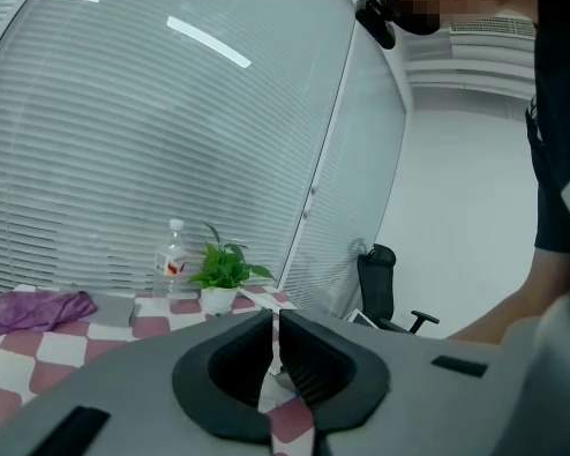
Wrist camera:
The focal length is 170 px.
(1) Depth to the surface at (220, 125), please.
Solution: 16.6 in
(2) Depth check: is the surface at (367, 103) in front of the surface at (314, 378) from the camera's point of view? Reply YES or NO.
Solution: NO
(3) camera to the surface at (410, 240) distance pls
Solution: 54.3 in
(4) In this picture, how far from the camera is the surface at (322, 353)?
Solution: 2.7 in
